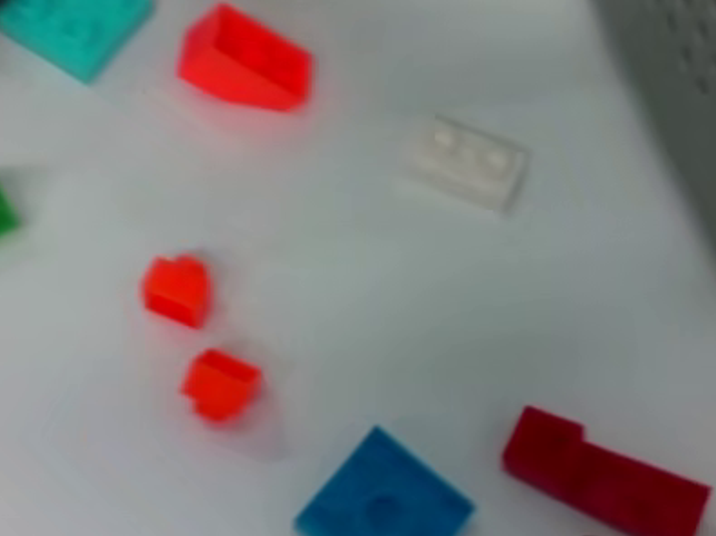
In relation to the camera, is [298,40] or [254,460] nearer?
[254,460]

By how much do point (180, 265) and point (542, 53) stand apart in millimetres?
128

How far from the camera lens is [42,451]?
0.895ft

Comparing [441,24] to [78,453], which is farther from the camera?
[441,24]

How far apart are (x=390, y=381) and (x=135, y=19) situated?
12.9cm

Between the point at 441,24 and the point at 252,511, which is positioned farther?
the point at 441,24

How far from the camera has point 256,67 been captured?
306 mm

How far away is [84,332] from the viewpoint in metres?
0.286

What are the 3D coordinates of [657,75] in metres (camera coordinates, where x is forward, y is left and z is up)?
(0.304, -0.081, 0.052)

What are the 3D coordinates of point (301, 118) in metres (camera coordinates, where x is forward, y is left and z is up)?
(0.316, 0.016, 0.043)

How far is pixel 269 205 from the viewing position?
0.305 meters

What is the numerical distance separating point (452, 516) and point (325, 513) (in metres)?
0.031

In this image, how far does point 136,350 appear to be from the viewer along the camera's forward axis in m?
0.285

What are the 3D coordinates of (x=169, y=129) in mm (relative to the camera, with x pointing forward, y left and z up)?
(312, 54, 39)

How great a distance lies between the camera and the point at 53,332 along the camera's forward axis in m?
0.285

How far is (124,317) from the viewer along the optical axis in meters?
0.289

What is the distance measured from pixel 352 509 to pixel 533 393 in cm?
5.8

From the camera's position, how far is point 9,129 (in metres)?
0.308

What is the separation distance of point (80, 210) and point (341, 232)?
2.82 inches

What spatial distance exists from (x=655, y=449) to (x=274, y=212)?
119 mm

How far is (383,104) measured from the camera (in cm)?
32.0
